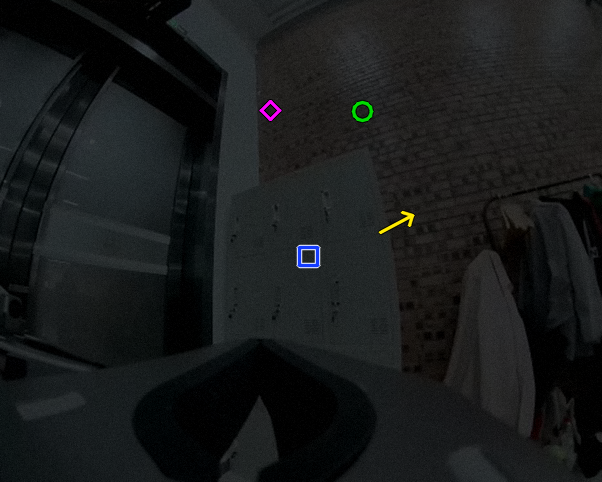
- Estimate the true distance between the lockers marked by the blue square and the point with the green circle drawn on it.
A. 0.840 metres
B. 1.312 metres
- B.
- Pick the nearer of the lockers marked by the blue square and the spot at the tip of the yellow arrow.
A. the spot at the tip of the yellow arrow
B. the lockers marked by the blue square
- B.
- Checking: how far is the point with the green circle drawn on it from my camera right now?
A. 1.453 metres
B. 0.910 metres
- A.
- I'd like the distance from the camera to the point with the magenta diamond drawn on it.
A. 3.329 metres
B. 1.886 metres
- B.
